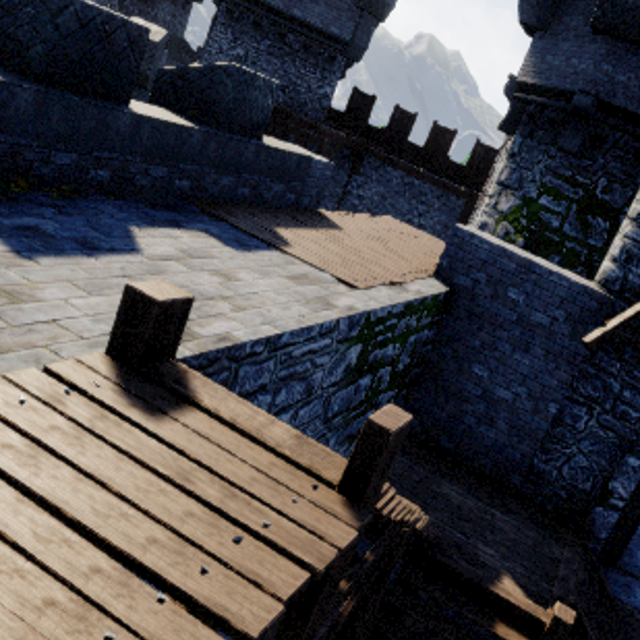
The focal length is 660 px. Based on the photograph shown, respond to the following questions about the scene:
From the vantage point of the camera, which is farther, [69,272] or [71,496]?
[69,272]

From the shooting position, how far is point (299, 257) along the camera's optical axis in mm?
9223

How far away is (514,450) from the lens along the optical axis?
37.2 ft

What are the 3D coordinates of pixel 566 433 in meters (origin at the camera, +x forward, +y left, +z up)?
(10.98, -4.31, -1.98)

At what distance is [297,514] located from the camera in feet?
11.2

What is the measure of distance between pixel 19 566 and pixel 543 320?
31.6ft

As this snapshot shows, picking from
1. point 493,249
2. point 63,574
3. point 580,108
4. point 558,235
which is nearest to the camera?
point 63,574

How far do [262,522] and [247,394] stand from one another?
3049 mm

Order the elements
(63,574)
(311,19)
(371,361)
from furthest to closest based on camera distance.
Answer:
(311,19)
(371,361)
(63,574)

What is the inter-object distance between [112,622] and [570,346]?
9.60 meters

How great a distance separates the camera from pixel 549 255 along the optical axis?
50.6 ft

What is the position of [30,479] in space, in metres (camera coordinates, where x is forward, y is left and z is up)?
(3.06, 1.20, -0.68)

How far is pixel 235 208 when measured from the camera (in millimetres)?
10695

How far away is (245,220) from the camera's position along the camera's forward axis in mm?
10139

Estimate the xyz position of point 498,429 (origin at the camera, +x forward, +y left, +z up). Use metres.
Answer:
(11.43, -3.21, -1.95)

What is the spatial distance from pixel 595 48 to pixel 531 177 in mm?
3278

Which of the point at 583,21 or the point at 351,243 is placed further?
the point at 583,21

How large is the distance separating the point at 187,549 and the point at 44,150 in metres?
6.06

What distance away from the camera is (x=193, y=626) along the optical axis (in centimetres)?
256

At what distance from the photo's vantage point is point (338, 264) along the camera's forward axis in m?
9.72

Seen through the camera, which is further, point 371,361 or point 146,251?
point 371,361

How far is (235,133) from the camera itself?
10.8 metres

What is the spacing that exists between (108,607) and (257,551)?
71 centimetres
